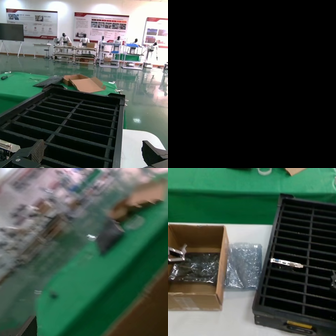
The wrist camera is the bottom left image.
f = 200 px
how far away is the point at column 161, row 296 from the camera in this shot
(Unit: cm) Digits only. 34.2
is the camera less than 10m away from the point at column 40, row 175 yep
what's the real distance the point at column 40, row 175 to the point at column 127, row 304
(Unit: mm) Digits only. 7546
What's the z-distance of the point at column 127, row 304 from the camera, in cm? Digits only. 83.1
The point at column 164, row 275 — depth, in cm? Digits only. 33.5
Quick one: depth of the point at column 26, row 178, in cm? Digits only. 740.7
